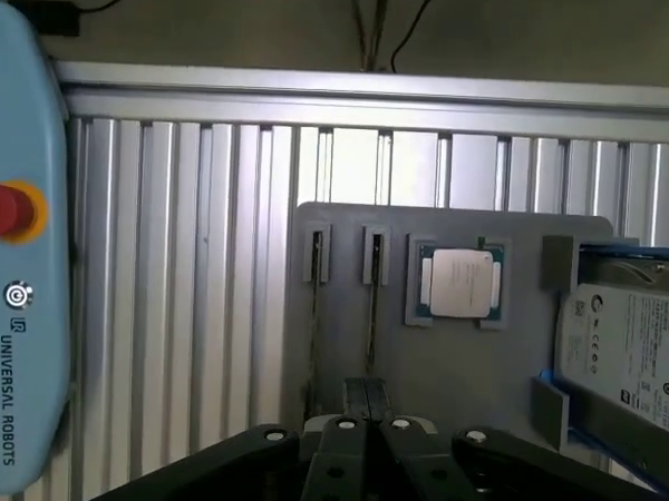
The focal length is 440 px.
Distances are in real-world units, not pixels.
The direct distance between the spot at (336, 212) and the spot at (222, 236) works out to 8 centimetres.
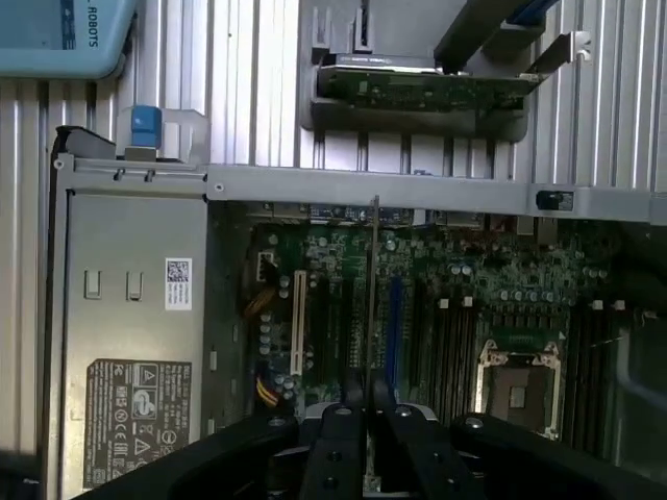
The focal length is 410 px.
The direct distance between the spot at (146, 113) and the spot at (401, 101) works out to 21 centimetres.
